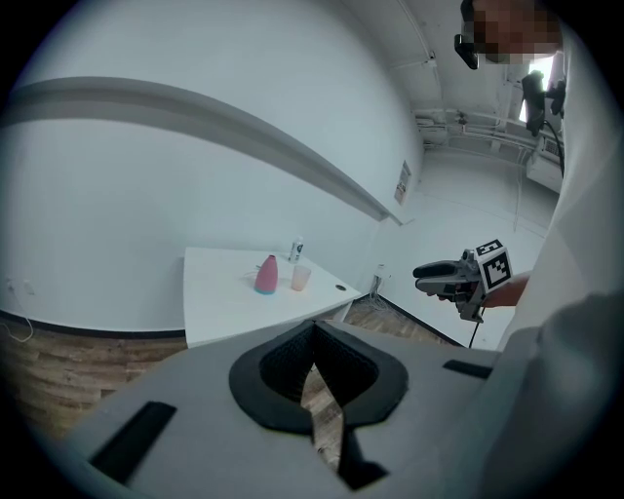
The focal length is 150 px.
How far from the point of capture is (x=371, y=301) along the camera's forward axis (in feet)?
8.13

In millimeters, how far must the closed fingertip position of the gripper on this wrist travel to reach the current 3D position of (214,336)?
357

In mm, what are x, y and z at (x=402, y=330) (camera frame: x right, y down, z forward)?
(1322, 1212, 1840)

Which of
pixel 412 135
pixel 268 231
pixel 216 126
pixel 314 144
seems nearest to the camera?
pixel 216 126

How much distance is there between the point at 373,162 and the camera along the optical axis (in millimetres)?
1234

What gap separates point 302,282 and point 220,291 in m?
0.33

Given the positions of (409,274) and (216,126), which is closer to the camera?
(216,126)

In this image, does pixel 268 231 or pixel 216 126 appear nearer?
pixel 216 126

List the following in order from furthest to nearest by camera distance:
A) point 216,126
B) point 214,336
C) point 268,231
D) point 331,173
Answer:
point 331,173, point 268,231, point 216,126, point 214,336

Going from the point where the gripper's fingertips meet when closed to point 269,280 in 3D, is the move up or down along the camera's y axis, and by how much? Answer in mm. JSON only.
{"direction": "down", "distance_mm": 62}

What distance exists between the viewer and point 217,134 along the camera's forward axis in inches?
22.91

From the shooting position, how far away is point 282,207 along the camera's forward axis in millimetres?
1004

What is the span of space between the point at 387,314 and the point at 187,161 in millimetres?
2938

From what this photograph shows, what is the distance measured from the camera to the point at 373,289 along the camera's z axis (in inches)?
101.04

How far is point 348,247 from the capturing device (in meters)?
1.73

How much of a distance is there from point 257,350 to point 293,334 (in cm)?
2.6

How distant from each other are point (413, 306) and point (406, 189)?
194.9 centimetres

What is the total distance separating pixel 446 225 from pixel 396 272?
1.15 metres

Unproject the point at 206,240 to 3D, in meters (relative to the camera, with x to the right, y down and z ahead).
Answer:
(-0.630, -0.057, 0.754)

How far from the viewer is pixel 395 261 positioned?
2405mm

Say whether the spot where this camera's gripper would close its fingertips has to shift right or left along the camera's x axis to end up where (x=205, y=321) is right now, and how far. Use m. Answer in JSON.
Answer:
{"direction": "left", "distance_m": 0.303}

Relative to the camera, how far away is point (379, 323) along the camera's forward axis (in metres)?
1.91

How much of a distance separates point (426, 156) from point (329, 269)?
2.81 meters

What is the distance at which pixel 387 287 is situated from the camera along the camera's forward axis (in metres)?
2.48

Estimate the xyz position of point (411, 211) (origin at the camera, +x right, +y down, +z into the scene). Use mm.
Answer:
(1736, -670, 2275)

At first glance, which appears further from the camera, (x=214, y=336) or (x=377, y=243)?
(x=377, y=243)

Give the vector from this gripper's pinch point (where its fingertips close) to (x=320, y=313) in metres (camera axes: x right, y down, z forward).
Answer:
(0.020, 0.209, 0.467)
